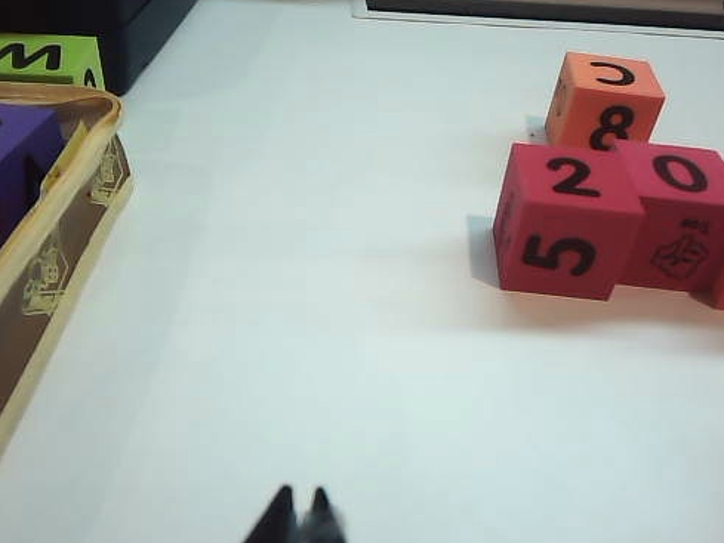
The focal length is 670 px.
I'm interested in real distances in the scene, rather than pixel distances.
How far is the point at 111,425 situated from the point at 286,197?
0.157m

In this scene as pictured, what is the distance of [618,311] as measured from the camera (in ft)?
1.016

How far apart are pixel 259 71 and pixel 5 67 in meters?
0.178

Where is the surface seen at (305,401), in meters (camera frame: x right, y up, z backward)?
(-0.021, -0.049, -0.256)

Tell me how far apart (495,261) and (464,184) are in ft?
0.227

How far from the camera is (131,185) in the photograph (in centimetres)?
35.1

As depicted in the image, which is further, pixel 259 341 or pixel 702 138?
pixel 702 138

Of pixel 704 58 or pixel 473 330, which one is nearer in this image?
pixel 473 330

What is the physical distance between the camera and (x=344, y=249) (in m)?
0.329

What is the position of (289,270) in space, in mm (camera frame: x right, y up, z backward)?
(-34, 1, -314)

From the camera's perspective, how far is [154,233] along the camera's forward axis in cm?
32.7

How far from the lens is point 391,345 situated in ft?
0.926

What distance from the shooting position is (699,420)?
265mm

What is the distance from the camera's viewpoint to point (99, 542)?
211mm

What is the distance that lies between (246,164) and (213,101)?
80 mm

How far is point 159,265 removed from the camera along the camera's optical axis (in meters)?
0.309

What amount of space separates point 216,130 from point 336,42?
0.170 metres

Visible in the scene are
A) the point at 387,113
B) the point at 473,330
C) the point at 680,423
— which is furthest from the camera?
the point at 387,113

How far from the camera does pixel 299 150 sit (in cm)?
39.6

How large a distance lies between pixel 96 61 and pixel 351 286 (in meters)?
0.202

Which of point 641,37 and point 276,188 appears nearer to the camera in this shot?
point 276,188

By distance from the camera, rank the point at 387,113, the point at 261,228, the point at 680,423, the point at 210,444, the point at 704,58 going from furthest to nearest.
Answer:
the point at 704,58, the point at 387,113, the point at 261,228, the point at 680,423, the point at 210,444

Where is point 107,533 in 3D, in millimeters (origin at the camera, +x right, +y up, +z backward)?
(-79, -81, -213)
